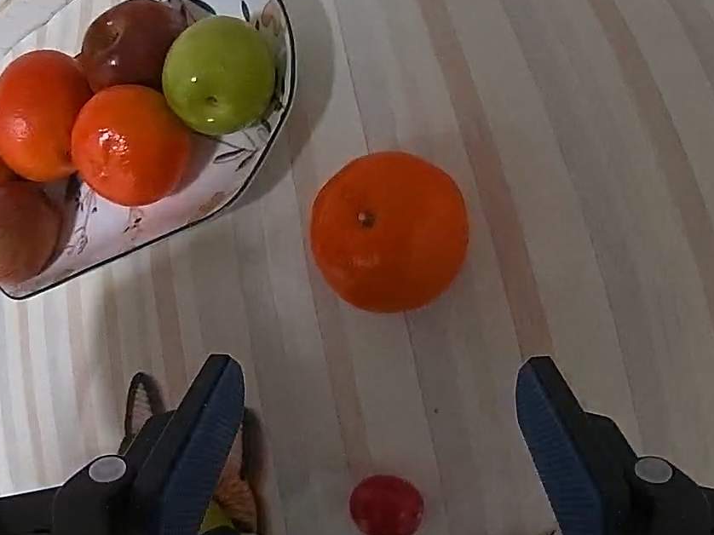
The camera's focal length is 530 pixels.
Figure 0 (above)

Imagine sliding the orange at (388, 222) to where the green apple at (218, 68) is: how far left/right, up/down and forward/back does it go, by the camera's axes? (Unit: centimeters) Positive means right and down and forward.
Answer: -7.4, -6.9, 3.3
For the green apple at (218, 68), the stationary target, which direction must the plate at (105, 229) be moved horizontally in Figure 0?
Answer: right
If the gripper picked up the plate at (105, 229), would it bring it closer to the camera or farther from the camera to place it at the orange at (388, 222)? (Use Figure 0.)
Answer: closer
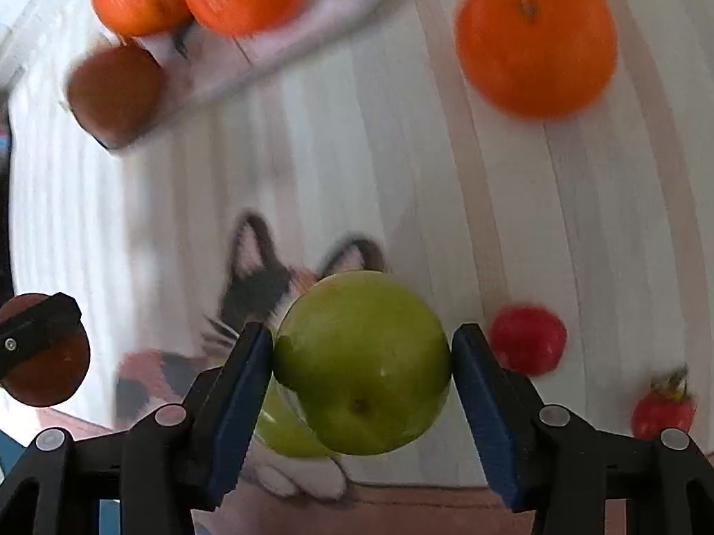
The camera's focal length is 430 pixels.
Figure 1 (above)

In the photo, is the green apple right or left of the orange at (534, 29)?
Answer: left
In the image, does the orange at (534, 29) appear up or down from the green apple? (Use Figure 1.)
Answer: up
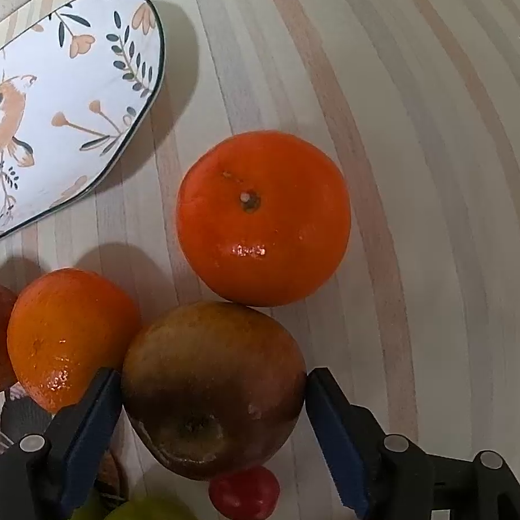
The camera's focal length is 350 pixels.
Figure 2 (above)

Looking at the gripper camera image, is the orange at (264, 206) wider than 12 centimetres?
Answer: Nope.
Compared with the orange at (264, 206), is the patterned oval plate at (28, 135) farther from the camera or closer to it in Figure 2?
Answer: farther
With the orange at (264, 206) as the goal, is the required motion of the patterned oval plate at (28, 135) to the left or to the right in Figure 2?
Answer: right
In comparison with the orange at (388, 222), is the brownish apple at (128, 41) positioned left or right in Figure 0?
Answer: left
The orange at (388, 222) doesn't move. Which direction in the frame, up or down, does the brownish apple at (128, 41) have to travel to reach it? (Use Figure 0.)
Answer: down
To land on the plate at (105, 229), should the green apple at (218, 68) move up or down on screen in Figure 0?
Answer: down
